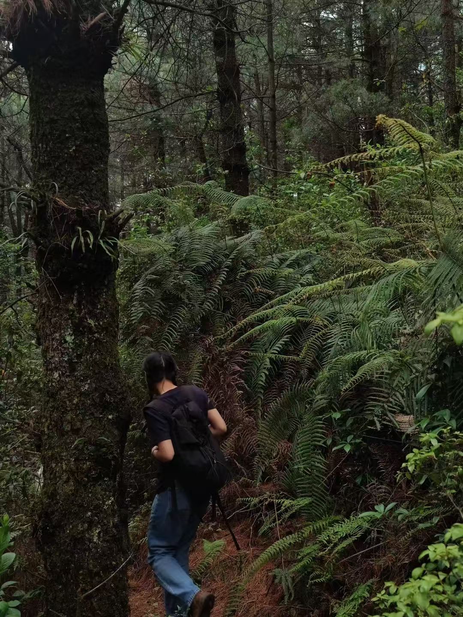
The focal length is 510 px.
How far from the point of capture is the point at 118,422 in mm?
3586

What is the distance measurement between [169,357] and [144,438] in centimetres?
214

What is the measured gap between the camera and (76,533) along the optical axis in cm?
331

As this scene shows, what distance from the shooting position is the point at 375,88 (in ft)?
39.1

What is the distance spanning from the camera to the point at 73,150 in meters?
3.53

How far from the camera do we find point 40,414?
11.7 feet

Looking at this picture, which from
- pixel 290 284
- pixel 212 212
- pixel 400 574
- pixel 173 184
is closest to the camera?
pixel 400 574

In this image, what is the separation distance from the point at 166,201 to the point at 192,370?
2.81m

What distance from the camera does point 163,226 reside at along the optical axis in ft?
26.4

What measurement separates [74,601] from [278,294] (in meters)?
3.70

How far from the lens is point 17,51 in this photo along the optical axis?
354 cm

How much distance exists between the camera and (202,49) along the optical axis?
585cm

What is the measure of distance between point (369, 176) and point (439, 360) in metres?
3.35

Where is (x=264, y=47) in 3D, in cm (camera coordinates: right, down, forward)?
(67, -523, 1027)

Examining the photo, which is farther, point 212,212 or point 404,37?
point 404,37

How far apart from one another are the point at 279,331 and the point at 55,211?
2.68 meters

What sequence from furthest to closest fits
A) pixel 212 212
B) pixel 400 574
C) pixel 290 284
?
pixel 212 212 → pixel 290 284 → pixel 400 574

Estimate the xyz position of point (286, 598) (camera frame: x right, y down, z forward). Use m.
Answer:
(0.35, 1.86, 3.29)

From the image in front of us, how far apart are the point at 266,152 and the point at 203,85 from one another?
7063 mm

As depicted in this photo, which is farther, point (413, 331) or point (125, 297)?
point (125, 297)

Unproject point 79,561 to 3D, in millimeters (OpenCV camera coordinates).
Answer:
(-977, 1630, 3293)

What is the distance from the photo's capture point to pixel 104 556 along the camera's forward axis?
3352 millimetres
